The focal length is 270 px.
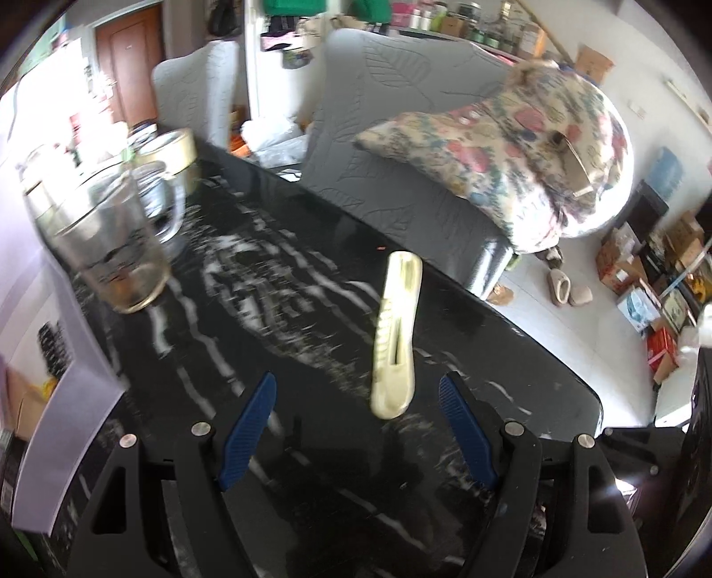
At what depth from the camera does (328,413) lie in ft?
0.531

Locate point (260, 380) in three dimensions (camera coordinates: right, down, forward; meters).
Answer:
(-0.038, 0.032, 0.103)

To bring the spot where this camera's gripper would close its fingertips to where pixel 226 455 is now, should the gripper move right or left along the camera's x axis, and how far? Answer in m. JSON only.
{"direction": "left", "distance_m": 0.036}

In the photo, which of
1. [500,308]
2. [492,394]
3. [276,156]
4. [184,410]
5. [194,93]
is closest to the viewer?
[184,410]

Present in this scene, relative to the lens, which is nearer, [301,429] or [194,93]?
[301,429]

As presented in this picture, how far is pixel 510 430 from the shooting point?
0.228ft

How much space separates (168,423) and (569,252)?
2073 millimetres

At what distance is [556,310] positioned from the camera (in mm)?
1163

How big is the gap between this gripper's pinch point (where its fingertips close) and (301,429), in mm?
60

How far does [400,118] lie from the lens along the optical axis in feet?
0.943

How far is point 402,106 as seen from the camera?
331mm

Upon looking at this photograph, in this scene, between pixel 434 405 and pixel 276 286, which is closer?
pixel 434 405

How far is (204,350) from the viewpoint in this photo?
177 millimetres

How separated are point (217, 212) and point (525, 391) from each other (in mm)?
344

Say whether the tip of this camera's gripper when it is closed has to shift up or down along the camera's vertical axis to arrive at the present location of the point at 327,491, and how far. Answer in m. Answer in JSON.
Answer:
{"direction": "down", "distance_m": 0.078}

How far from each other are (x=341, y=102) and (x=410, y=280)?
1.234 ft

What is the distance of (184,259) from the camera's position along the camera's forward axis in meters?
0.223

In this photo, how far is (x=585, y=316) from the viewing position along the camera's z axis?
3.811 ft

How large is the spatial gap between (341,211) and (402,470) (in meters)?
0.242

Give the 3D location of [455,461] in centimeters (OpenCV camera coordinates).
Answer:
(6.6, 10.4, 14.7)

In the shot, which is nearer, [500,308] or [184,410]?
[184,410]

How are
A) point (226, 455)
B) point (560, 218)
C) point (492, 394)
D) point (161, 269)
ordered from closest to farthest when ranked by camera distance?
1. point (226, 455)
2. point (492, 394)
3. point (161, 269)
4. point (560, 218)

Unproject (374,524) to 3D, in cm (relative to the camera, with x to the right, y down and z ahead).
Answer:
(1.2, 13.3, 12.2)

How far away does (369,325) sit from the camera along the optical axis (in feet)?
0.657

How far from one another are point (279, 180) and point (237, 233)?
0.102m

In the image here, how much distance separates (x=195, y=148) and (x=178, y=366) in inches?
16.34

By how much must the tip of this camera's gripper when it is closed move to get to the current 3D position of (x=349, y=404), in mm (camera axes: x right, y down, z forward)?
(-3, 31, 36)
